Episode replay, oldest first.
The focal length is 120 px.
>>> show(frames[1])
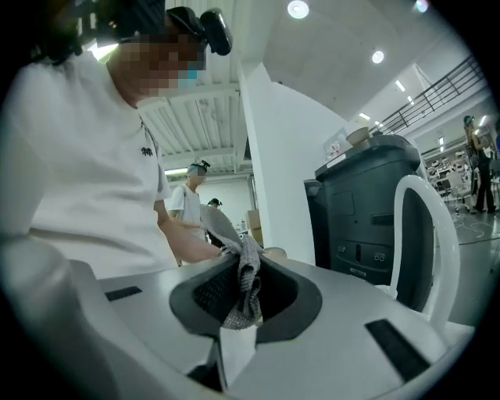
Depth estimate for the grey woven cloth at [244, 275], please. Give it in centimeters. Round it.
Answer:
9 centimetres
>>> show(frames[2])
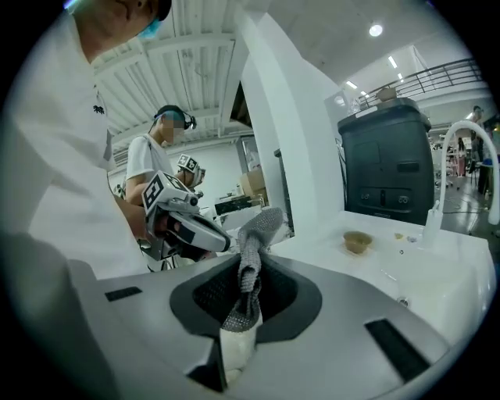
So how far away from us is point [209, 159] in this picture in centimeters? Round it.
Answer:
305 centimetres
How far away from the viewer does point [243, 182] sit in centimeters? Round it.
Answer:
175 centimetres
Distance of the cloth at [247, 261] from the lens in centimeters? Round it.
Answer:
9 centimetres
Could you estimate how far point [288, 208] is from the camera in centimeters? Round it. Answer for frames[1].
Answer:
59 centimetres
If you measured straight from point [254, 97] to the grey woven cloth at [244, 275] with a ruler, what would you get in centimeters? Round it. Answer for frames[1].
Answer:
100 centimetres
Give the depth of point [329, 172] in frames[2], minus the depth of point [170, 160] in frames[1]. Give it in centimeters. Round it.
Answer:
-203 centimetres
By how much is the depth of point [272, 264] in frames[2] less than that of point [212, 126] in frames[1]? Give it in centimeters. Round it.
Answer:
194 centimetres
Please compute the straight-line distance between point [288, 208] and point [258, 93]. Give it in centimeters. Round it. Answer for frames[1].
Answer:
86 centimetres
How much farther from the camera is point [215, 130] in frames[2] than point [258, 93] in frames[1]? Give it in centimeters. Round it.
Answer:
216 centimetres
